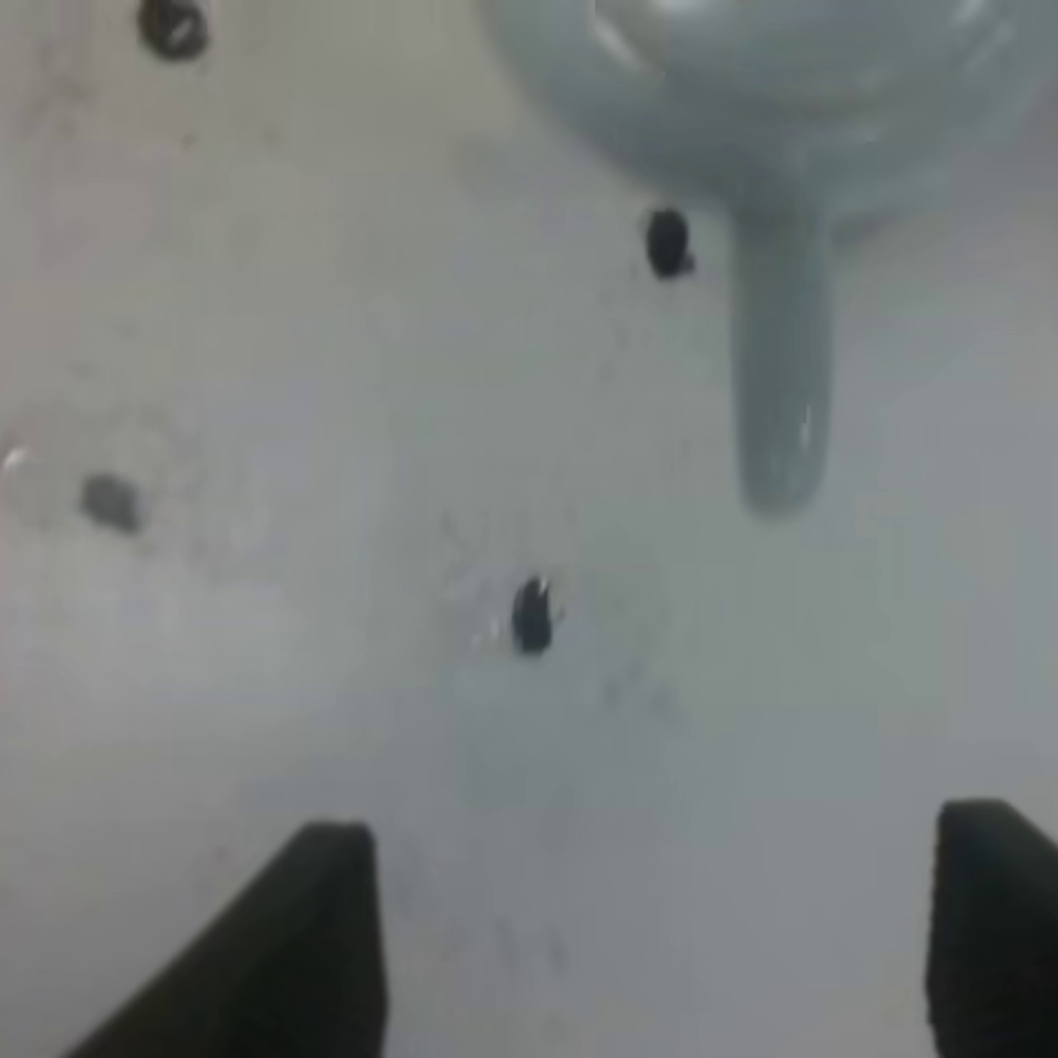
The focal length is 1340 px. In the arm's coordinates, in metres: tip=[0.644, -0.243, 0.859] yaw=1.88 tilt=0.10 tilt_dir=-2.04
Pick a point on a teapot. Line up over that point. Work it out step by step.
Teapot: pixel (772, 54)
Going straight down, the gripper lands at: (640, 501)
Error right in the image ≈ 0.017 m
Error up in the image ≈ 0.070 m
Image right, in the arm's axes = (cos(yaw), sin(yaw)) = (cos(1.88), sin(1.88)) = (-0.304, 0.953)
Image up, in the arm's axes = (-sin(yaw), cos(yaw)) = (-0.953, -0.304)
Move = error right · image right + error up · image up = 0.017 · (-0.304, 0.953) + 0.070 · (-0.953, -0.304) = (-0.072, -0.005) m
Target = tip + move = (0.644, -0.243) + (-0.072, -0.005) = (0.572, -0.248) m
Length of the move = √((-0.072)² + (-0.005)²) = 0.072 m
Lined up to begin with (within 0.02 m)? 0.072 ≥ 0.02, so no
